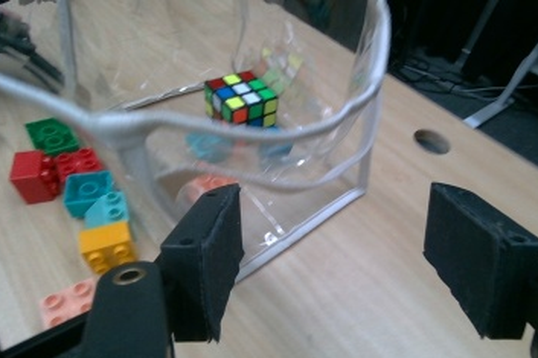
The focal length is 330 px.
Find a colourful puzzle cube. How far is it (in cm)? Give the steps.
Location: (240, 98)
Endpoints: (206, 99), (276, 99)
Apparent span = 276 - 206 = 70 px
Actual span ~ 7.2 cm
Distance from the camera = focal length * actual span / apparent span = 330 * 7.2 / 70 = 33.9 cm
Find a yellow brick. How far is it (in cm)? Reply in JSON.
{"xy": [107, 252], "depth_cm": 23.4}
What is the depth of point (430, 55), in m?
2.23
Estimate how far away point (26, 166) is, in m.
0.26
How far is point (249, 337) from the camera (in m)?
0.24
